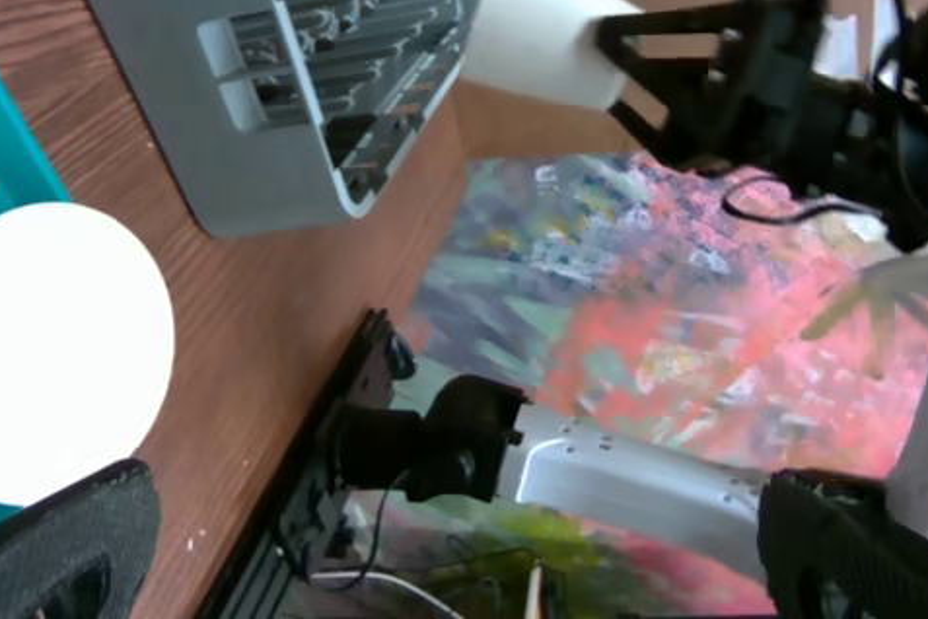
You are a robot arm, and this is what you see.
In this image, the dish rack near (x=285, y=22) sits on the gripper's left.
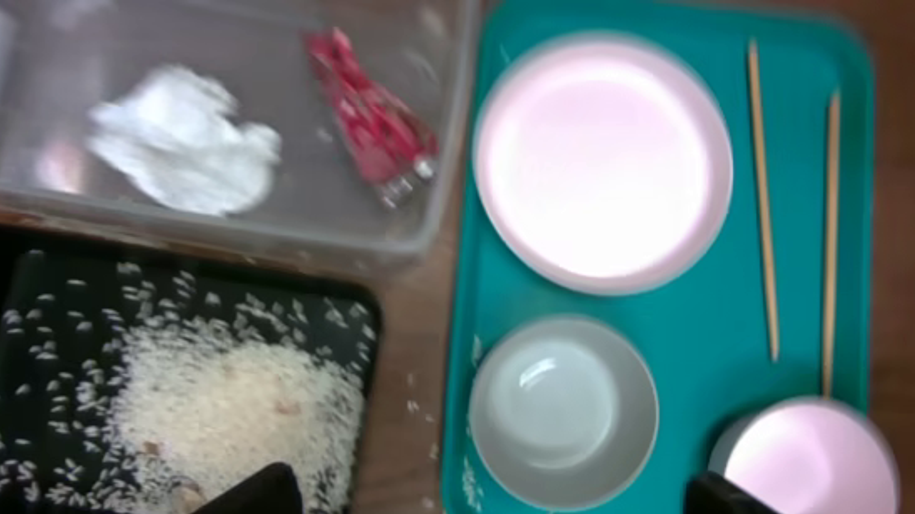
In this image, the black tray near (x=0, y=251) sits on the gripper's left.
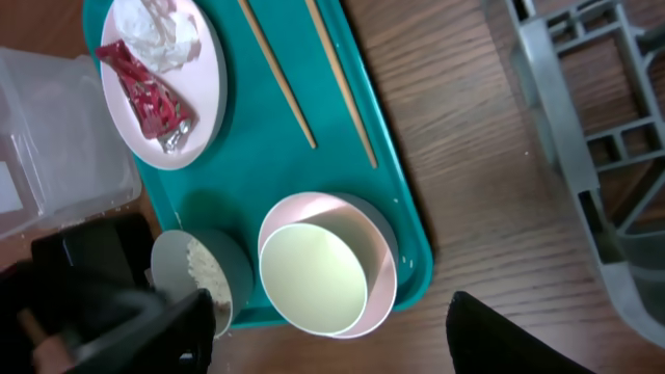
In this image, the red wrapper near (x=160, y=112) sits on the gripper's left.
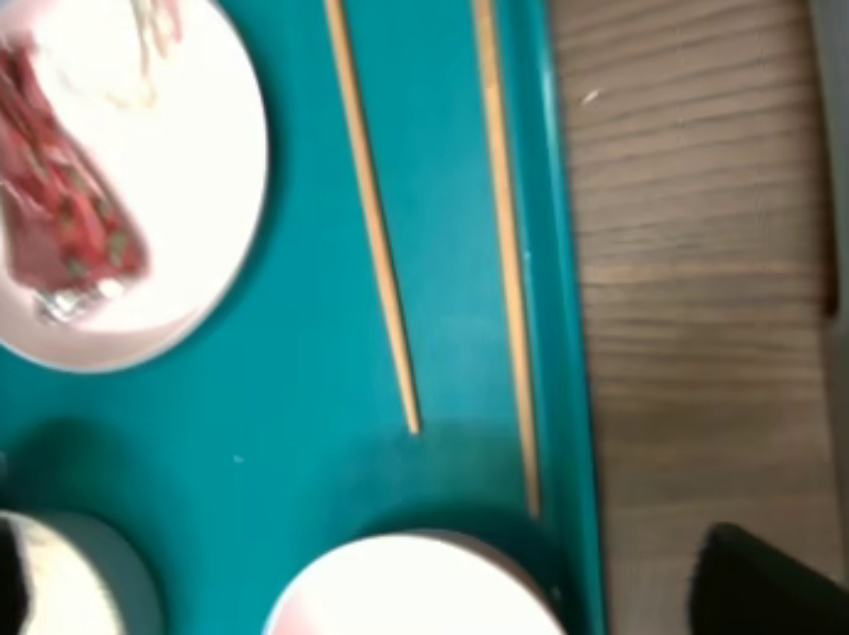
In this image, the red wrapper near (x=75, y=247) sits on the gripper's left.
